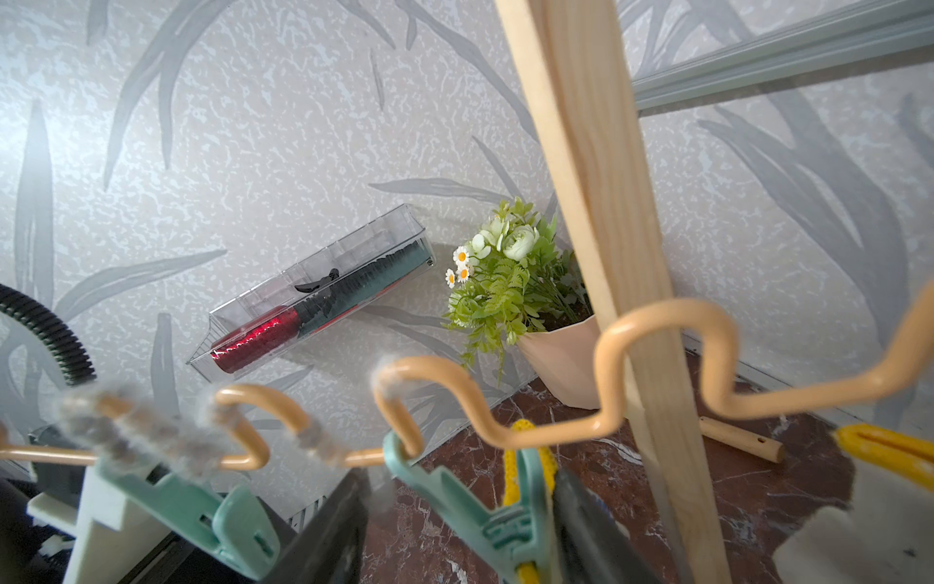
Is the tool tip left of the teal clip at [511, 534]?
yes
